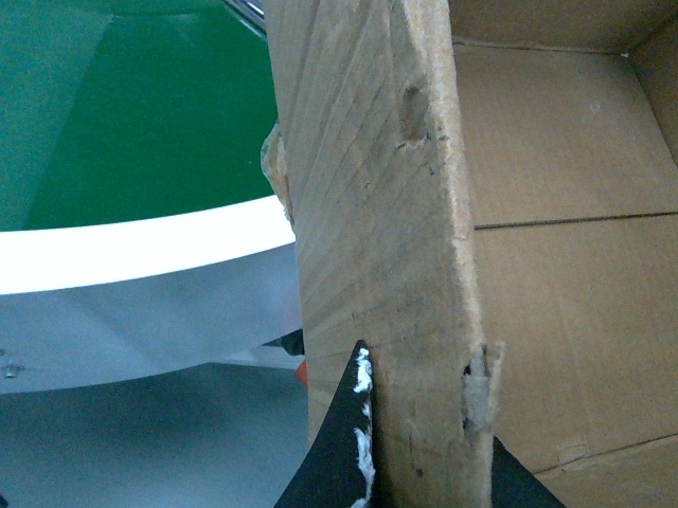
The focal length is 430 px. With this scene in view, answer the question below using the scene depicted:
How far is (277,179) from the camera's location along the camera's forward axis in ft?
0.719

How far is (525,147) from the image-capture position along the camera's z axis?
1.048 feet

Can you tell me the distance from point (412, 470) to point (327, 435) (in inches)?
0.69

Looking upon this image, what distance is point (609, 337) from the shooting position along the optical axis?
11.52 inches

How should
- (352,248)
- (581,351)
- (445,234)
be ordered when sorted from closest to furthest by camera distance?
1. (445,234)
2. (352,248)
3. (581,351)

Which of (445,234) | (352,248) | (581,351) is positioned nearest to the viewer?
(445,234)

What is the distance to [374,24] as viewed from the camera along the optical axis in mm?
76

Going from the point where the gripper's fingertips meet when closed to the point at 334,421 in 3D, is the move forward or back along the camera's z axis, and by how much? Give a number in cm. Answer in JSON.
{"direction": "back", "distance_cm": 3.1}

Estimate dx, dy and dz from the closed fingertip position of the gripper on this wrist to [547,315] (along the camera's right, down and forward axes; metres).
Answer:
(0.123, 0.012, 0.183)

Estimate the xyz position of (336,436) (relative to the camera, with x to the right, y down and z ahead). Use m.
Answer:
(-0.002, 0.027, 0.066)

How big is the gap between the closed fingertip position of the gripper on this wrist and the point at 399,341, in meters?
0.022

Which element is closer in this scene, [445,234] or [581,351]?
[445,234]

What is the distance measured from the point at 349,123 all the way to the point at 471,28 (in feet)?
0.893

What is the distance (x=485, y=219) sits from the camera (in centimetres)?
28.9

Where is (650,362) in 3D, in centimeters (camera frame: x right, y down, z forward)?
(20.9, 6.8, 29.4)

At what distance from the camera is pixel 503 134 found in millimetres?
318

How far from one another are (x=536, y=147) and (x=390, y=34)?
0.950 ft

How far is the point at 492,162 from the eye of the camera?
307 mm

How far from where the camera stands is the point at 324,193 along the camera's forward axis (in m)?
0.127

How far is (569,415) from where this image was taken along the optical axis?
0.269 meters

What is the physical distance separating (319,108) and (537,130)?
0.866 ft

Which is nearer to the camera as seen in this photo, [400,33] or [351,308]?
[400,33]

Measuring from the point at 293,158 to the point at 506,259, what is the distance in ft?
0.573

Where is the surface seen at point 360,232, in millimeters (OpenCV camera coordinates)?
(3, -7, 99)

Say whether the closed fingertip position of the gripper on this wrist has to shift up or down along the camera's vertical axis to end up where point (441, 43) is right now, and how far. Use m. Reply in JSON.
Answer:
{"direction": "up", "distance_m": 0.056}

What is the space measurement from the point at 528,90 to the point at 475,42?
0.185ft
